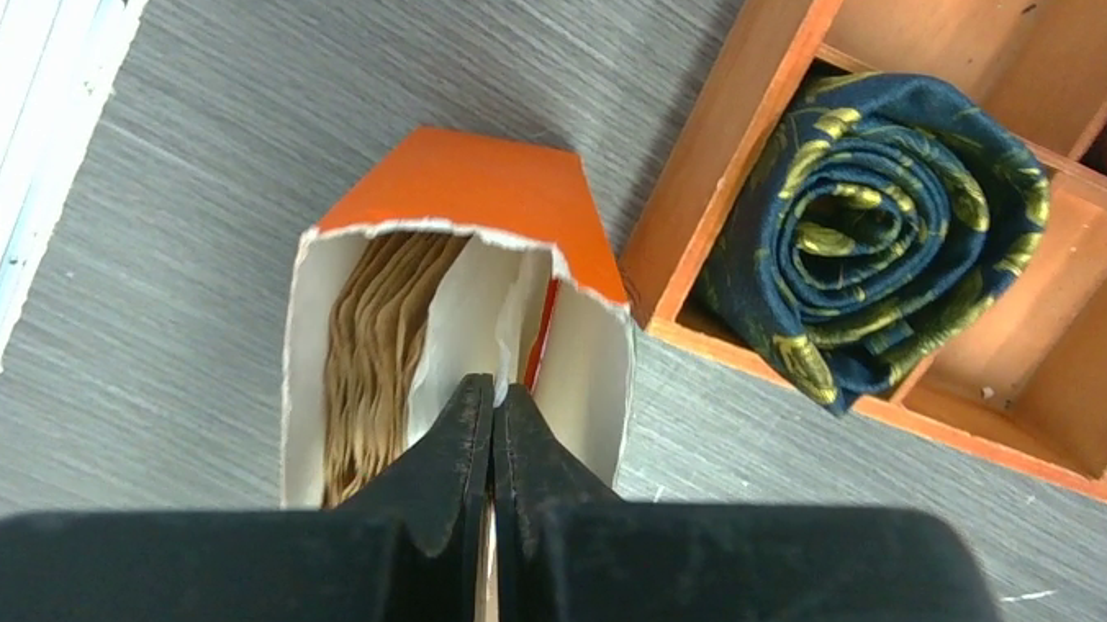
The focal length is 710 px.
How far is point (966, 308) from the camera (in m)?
0.198
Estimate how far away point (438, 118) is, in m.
0.227
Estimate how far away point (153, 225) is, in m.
0.236
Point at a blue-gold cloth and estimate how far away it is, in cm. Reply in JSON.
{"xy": [878, 239], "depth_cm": 20.6}
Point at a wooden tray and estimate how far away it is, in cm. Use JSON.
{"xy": [1022, 4], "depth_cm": 21.8}
